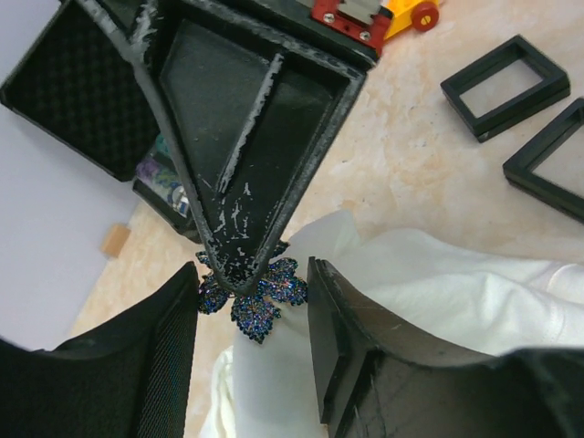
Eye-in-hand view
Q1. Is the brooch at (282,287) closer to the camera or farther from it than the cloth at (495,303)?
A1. closer

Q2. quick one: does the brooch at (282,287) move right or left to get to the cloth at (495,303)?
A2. right

